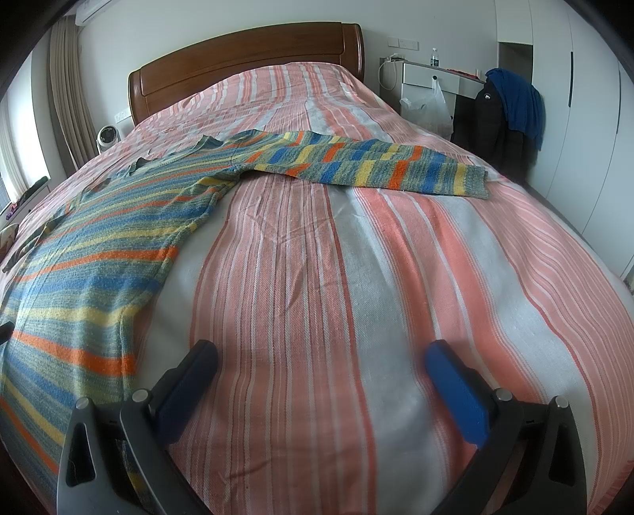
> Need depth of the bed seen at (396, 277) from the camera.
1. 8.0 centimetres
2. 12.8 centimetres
2. 12.8 centimetres
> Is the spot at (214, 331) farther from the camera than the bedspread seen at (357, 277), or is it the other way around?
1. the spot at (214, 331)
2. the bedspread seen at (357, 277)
2. the bedspread seen at (357, 277)
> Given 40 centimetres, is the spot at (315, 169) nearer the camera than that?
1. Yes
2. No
1. Yes
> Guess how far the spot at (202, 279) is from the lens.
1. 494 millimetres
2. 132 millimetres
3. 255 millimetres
2. 132 millimetres
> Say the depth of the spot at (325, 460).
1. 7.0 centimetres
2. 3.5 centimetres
1. 7.0 centimetres
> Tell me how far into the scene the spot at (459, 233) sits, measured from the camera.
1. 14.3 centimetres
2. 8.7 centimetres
1. 14.3 centimetres
